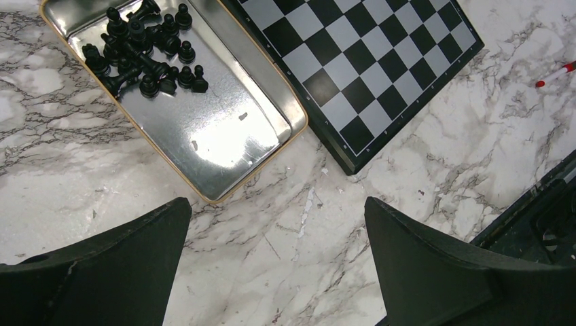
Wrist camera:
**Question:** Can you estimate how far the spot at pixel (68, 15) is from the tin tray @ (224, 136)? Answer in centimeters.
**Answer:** Around 15.2 cm.

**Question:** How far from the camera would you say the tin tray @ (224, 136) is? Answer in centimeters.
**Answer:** Around 28.3 cm.

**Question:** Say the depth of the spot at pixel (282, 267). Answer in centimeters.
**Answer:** Around 29.3 cm.

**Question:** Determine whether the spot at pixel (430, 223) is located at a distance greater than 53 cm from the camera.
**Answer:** No.

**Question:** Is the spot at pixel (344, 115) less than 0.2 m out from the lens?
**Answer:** No.

